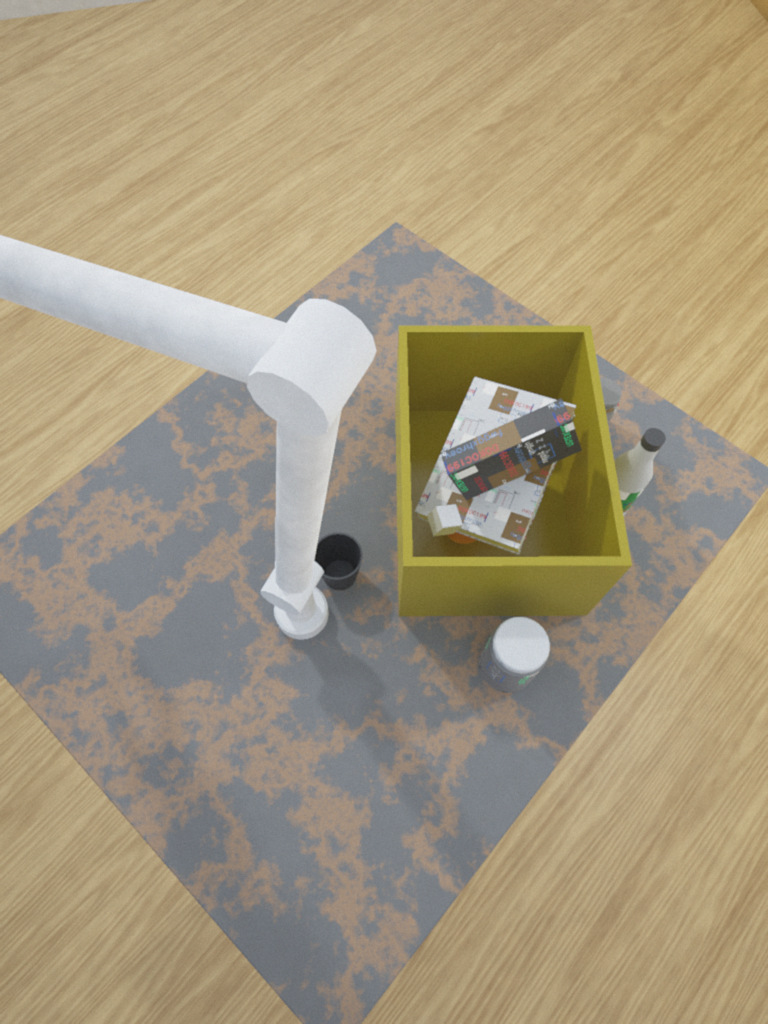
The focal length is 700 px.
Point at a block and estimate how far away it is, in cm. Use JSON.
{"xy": [444, 520], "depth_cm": 98.5}
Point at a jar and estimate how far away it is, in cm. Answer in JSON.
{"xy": [514, 654], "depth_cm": 94.9}
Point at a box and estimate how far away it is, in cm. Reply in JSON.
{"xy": [512, 450], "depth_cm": 93.8}
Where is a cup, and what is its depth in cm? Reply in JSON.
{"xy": [339, 559], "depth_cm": 114.4}
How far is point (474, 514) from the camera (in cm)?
102.2
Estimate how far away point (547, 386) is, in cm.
121.1
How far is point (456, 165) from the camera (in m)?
2.914
